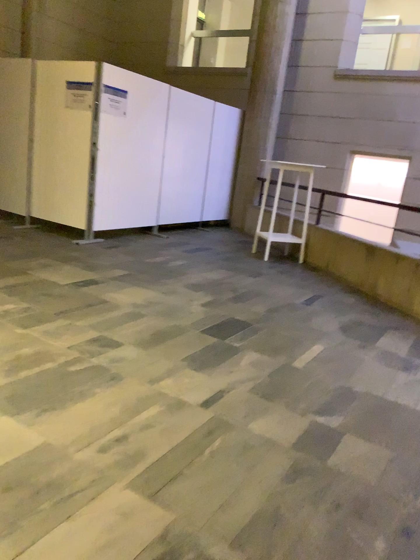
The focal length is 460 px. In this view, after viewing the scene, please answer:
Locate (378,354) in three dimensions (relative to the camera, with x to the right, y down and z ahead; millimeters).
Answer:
(1125, 535, 3088)

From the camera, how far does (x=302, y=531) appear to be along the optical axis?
1.48m

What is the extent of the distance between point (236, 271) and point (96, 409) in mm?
2986

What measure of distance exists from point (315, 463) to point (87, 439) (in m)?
0.90

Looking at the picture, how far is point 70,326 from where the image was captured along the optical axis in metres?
2.86

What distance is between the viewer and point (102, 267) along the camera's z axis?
432 cm

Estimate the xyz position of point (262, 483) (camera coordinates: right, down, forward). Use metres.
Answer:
(0.19, 0.76, 1.68)

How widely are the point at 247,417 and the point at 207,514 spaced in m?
0.64

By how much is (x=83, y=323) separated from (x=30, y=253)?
1896mm

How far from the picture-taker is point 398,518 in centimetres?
158

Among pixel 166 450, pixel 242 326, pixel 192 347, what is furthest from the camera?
pixel 242 326

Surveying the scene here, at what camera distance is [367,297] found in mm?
4512

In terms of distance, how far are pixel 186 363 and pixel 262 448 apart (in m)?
0.79

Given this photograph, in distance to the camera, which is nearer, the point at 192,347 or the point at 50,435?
the point at 50,435

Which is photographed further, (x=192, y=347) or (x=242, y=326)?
(x=242, y=326)

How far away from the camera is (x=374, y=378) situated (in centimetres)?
270

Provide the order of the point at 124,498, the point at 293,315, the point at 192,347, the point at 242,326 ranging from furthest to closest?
1. the point at 293,315
2. the point at 242,326
3. the point at 192,347
4. the point at 124,498

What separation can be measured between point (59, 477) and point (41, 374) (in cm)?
77

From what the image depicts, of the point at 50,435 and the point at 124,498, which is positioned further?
the point at 50,435

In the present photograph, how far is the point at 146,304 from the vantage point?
3461 millimetres

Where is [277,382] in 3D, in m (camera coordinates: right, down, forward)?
(0.37, 0.58, 2.48)

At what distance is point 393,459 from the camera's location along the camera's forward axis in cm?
194

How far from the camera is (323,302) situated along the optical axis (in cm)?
412
